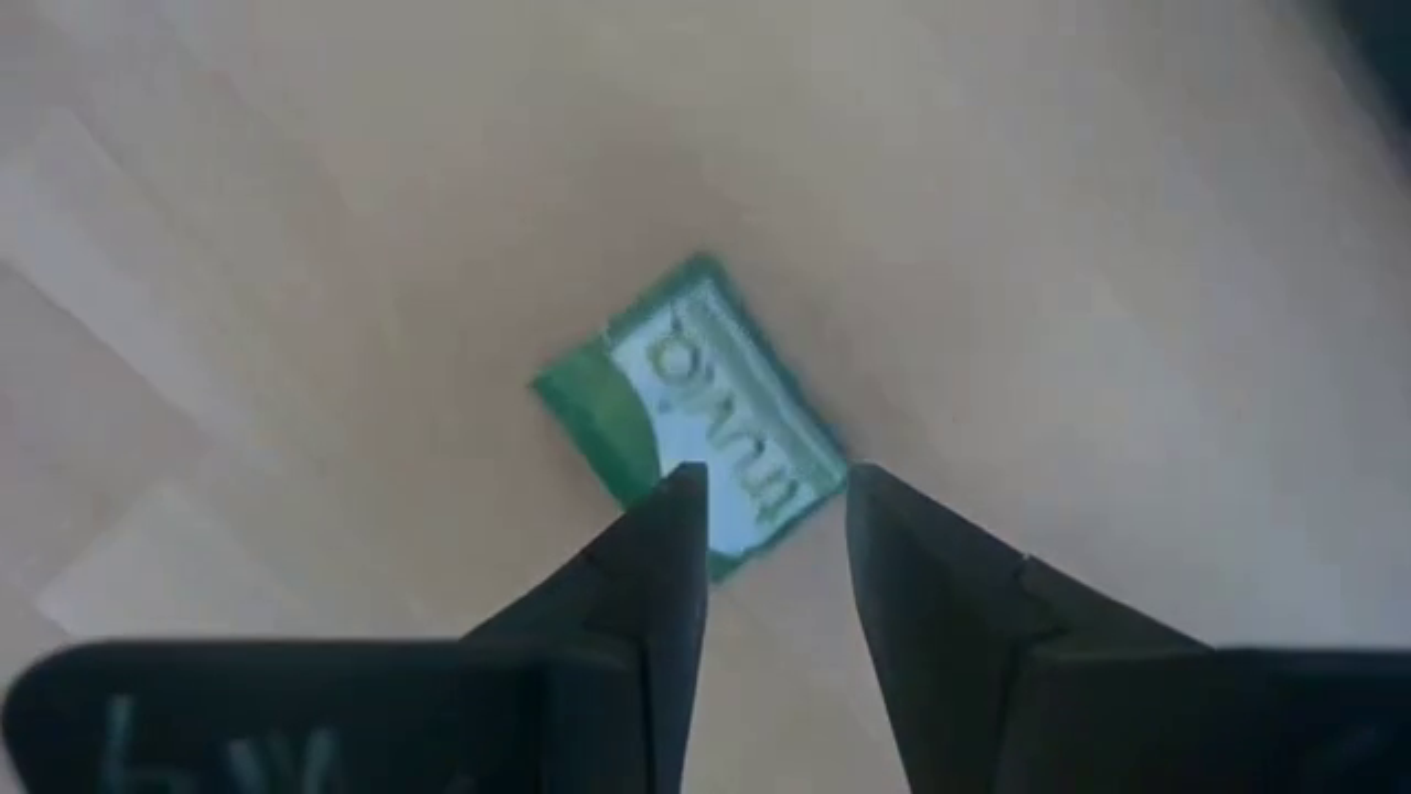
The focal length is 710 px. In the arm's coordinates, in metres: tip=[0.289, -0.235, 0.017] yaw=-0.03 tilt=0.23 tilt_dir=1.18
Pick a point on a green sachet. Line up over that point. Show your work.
Green sachet: pixel (673, 393)
Spot straight below the gripper: (749, 473)
Error right in the image ≈ -0.013 m
Error up in the image ≈ 0.016 m
Image right, in the arm's axes = (cos(yaw), sin(yaw)) = (cos(-0.03), sin(-0.03)) = (1.000, -0.030)
Image up, in the arm's axes = (-sin(yaw), cos(yaw)) = (0.030, 1.000)
Move = error right · image right + error up · image up = -0.013 · (1.000, -0.030) + 0.016 · (0.030, 1.000) = (-0.013, 0.016) m
New position = tip + move = (0.289, -0.235) + (-0.013, 0.016) = (0.276, -0.219) m
Length of the move = √((-0.013)² + 0.016²) = 0.021 m
Lined up to begin with (within 0.02 m)? 0.021 ≥ 0.02, so no
